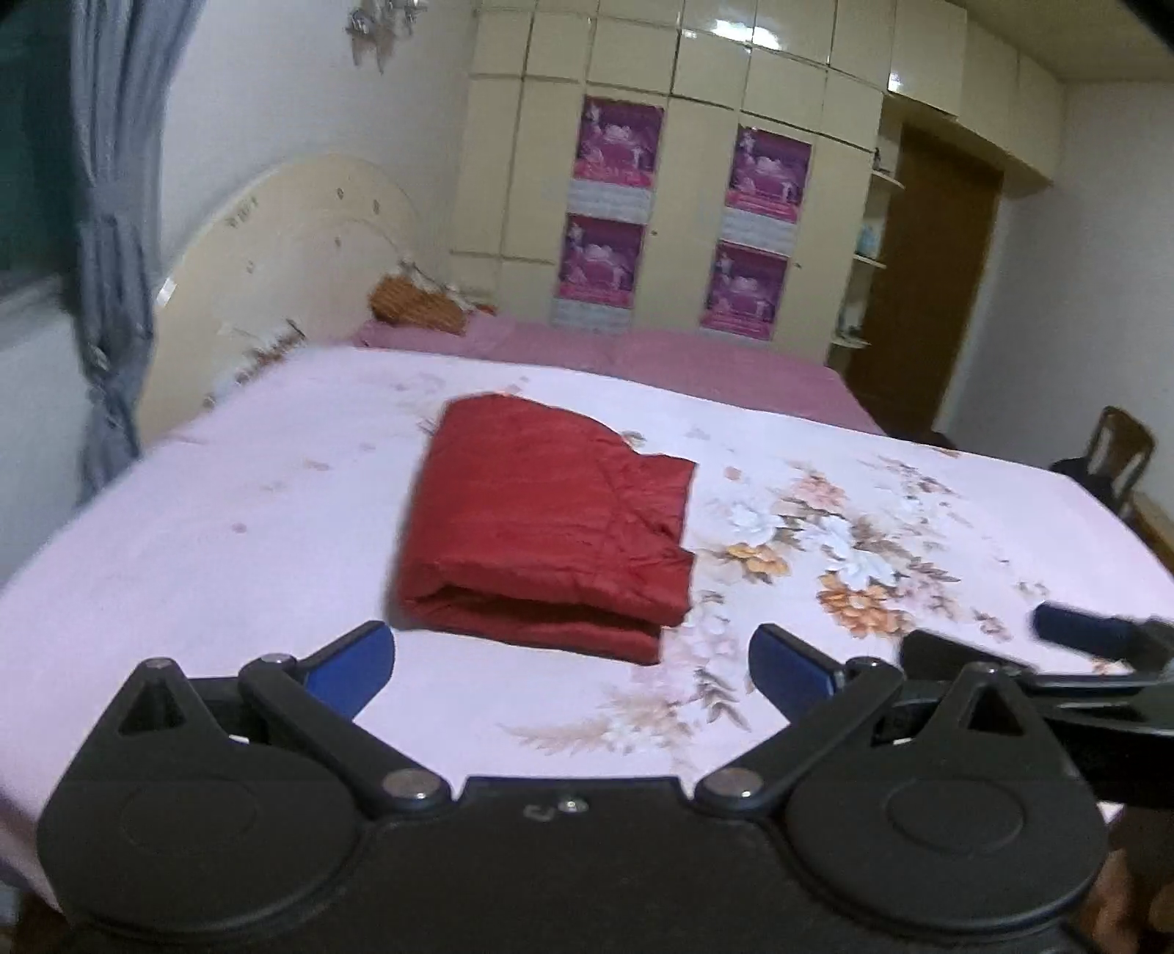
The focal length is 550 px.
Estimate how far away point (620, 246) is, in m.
2.480
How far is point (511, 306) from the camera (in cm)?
266.7
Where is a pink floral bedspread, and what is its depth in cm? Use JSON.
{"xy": [250, 538], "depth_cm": 43.8}
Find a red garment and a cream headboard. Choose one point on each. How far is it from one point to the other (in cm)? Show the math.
Red garment: pixel (544, 534), depth ≈ 39.6 cm
Cream headboard: pixel (299, 249), depth ≈ 122.0 cm
Difference across the image ≈ 100.2 cm
Depth difference = 122.0 − 39.6 = 82.4 cm
Straight-line distance = √(difference across the image² + depth difference²) = √(100.2² + 82.4²) = 129.7 cm
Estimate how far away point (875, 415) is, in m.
3.187
